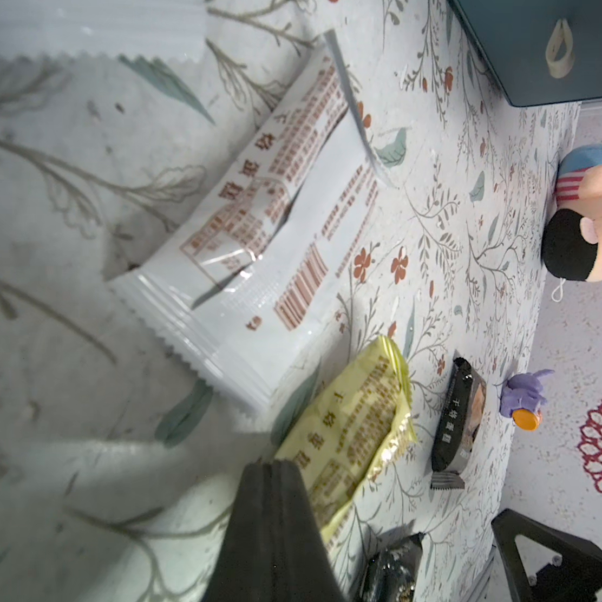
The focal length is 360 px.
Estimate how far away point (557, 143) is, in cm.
47.9
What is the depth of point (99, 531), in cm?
7.4
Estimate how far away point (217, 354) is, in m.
0.08
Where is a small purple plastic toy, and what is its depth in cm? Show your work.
Position in the image: (523, 399)
Edge pixels: (517, 425), (529, 373)
Apparent size = sqrt((529 - 517)^2 + (425 - 373)^2) = 53 px
Physical size ≈ 5.9 cm
Distance from the camera = focal length * physical size / apparent size = 360 * 5.9 / 53 = 40.1 cm
